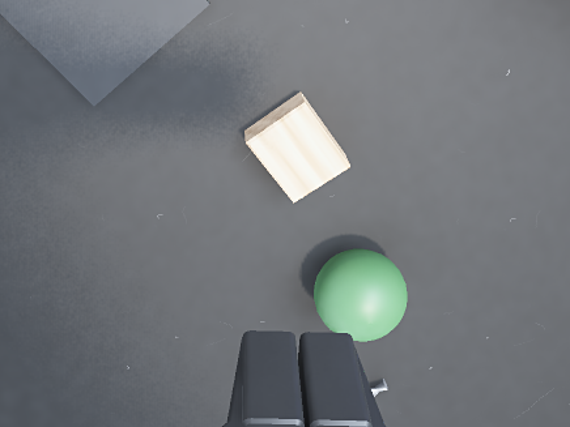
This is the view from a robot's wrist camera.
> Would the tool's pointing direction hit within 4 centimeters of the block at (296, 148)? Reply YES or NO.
YES
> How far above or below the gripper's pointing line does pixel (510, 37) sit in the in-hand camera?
2.2 centimeters up.
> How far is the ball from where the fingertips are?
15.3 centimeters from the fingertips.
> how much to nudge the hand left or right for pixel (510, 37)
That's 9.8 centimeters to the right.
